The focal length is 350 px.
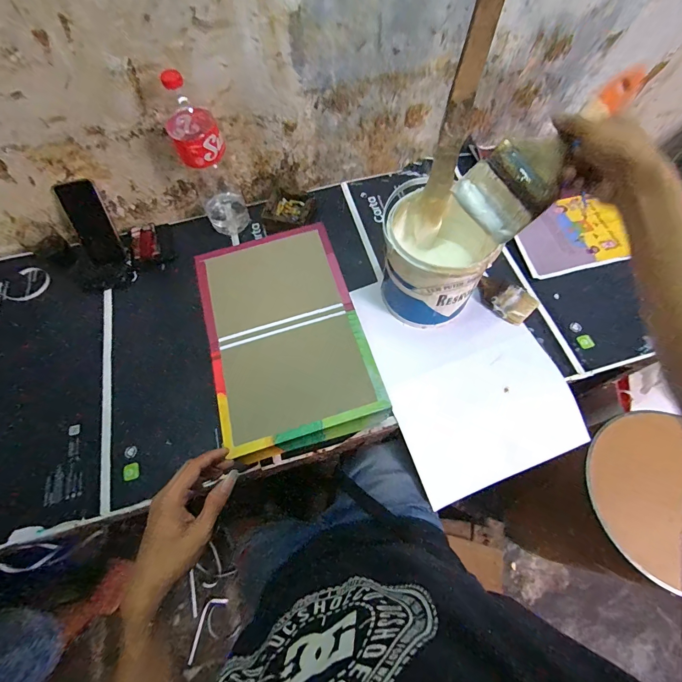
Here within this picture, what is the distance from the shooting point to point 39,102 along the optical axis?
0.58 m

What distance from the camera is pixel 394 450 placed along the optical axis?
0.63 meters

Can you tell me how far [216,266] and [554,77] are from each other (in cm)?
86.9

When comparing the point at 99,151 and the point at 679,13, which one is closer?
the point at 99,151

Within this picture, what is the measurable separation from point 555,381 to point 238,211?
0.73 metres

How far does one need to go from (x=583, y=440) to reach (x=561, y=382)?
0.341 feet

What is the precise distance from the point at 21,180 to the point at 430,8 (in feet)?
2.72

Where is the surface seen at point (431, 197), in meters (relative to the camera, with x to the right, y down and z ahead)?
(0.144, -0.229, 0.558)

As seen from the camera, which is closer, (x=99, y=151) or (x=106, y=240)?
(x=99, y=151)

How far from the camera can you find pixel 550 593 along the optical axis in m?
1.14

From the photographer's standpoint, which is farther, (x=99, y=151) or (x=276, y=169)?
(x=276, y=169)

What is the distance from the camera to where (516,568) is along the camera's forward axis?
1.15m

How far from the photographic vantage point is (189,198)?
0.80m

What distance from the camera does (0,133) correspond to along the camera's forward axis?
0.60 meters

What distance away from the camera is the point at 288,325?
555mm

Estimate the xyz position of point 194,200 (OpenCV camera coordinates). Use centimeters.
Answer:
(-33.9, -32.4, 80.4)

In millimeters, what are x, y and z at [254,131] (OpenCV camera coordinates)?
(-177, -428, 713)

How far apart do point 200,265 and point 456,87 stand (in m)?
0.45

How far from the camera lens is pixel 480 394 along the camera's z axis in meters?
0.63

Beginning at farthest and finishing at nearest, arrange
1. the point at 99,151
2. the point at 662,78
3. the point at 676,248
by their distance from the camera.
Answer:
the point at 662,78 > the point at 99,151 > the point at 676,248

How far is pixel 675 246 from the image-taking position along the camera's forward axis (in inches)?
11.93

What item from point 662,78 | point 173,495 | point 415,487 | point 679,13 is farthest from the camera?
point 662,78

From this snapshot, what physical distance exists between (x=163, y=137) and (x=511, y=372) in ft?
2.60
